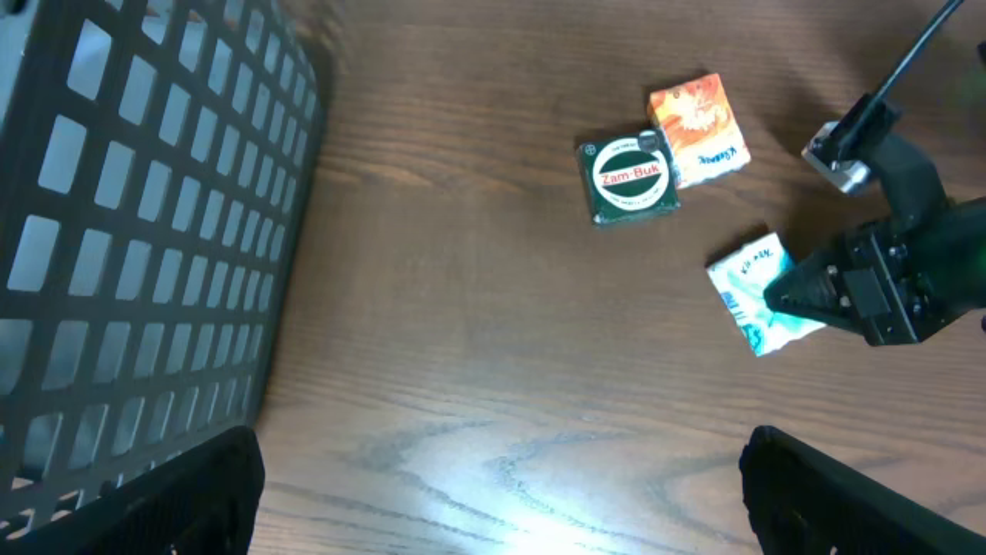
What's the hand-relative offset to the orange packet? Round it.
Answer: 14 centimetres right / 2 centimetres up / 32 centimetres forward
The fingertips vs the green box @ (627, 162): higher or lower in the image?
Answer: Lower
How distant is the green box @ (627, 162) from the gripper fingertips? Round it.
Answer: About 32 centimetres
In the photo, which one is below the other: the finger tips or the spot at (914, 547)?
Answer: The spot at (914, 547)
